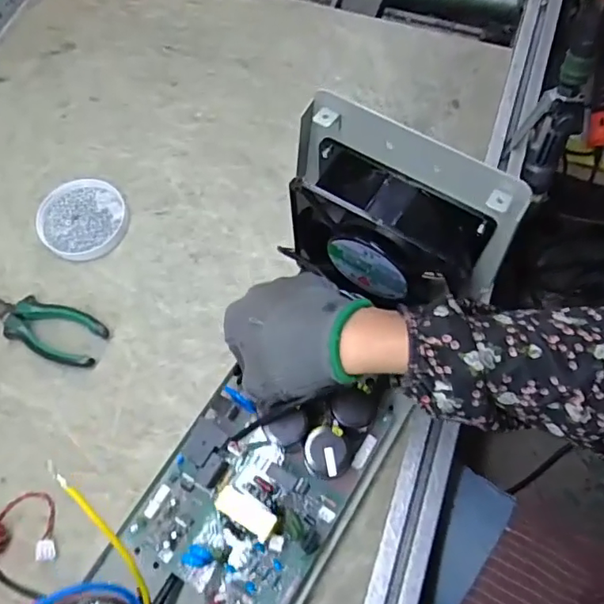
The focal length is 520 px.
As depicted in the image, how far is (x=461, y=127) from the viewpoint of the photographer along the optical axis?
0.572 meters

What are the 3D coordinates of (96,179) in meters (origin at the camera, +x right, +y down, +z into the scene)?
(-0.216, -0.129, 0.551)

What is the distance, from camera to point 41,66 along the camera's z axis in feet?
2.022

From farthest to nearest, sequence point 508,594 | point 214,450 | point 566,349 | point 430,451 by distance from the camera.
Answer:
point 508,594 → point 430,451 → point 214,450 → point 566,349

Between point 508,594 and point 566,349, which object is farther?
point 508,594

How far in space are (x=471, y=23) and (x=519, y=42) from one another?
40.1 centimetres

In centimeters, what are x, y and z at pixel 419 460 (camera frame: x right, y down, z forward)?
(10.1, 13.7, 45.0)

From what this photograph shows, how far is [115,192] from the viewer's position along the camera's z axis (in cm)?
54.9

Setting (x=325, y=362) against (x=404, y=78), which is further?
(x=404, y=78)

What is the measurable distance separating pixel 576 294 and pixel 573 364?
3.612ft

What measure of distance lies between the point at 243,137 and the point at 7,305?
0.295 meters

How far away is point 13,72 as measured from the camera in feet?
2.013

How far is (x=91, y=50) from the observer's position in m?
0.625

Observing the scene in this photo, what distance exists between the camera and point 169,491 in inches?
16.20

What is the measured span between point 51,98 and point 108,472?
42.4 centimetres

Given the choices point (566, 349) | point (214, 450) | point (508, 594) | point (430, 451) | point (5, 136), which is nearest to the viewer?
point (566, 349)

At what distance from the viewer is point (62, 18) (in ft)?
2.102

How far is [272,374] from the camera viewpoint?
13.39 inches

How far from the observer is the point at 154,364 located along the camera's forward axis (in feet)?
1.597

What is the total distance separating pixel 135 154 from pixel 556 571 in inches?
23.83

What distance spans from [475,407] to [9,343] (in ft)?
1.398

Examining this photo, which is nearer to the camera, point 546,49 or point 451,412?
point 451,412

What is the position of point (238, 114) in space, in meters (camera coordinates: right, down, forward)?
(-0.071, -0.212, 0.588)
